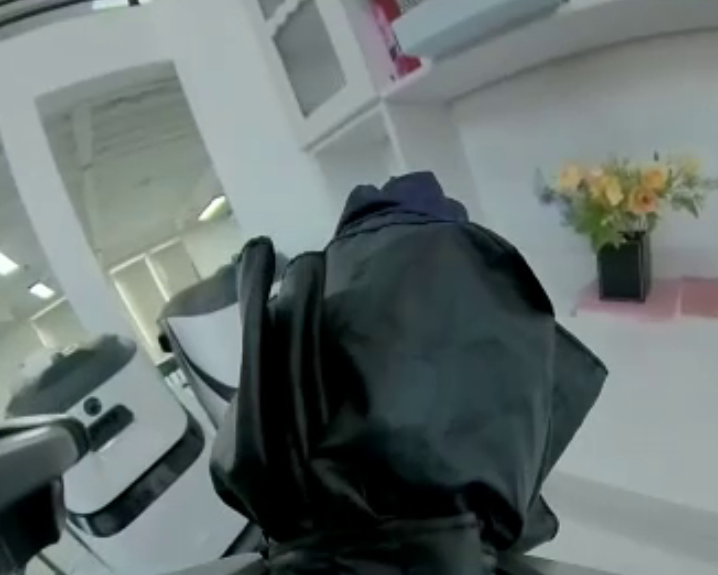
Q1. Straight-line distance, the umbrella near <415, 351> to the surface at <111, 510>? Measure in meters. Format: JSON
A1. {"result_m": 1.161}

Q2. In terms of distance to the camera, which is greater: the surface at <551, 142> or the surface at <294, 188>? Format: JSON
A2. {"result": "surface at <294, 188>"}

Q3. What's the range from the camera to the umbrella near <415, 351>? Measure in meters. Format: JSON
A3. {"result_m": 0.093}

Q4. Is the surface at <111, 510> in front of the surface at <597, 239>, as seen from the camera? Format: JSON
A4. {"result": false}

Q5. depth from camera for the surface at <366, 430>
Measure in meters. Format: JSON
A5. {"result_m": 0.082}

